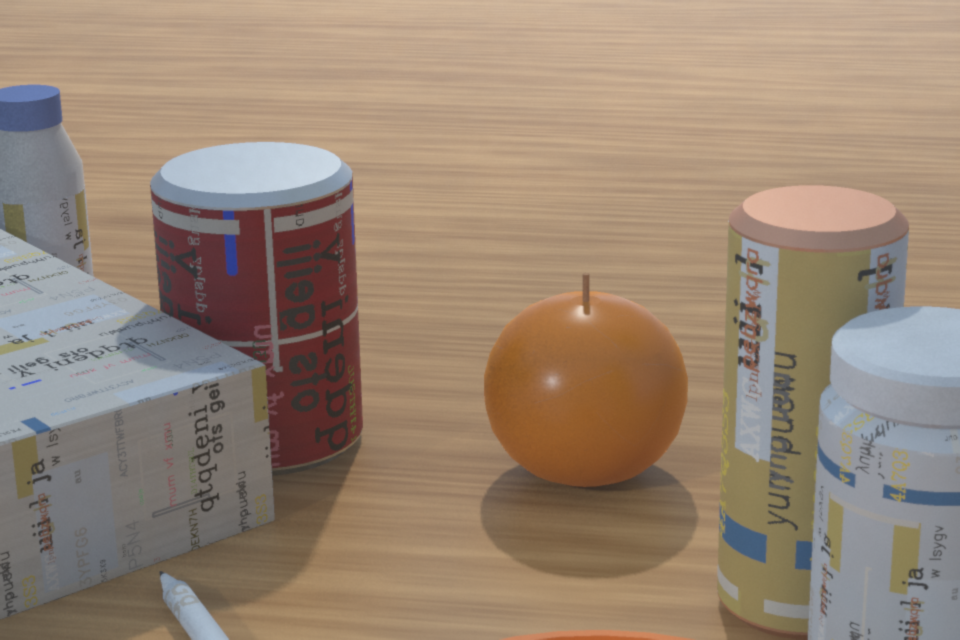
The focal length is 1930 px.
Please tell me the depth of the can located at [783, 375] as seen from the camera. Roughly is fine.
0.57 meters
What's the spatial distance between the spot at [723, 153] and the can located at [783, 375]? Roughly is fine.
0.55 meters
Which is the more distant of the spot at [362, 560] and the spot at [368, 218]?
the spot at [368, 218]
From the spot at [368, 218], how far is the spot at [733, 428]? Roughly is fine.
0.45 meters
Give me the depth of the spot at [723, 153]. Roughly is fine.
1.11 meters
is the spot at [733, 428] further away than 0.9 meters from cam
nope
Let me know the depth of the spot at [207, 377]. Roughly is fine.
0.65 meters
